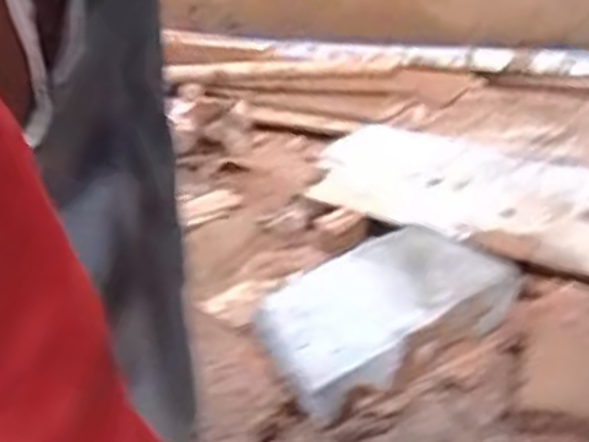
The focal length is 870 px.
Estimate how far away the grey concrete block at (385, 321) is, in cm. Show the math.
Edge pixels: (293, 395), (513, 265)
Actual size ≈ 31.6 cm
Size in the image = sqrt((513 - 293)^2 + (395 - 265)^2) = 256 px
Distance from the camera = focal length * actual size / size in the image = 870 * 31.6 / 256 = 107.4 cm
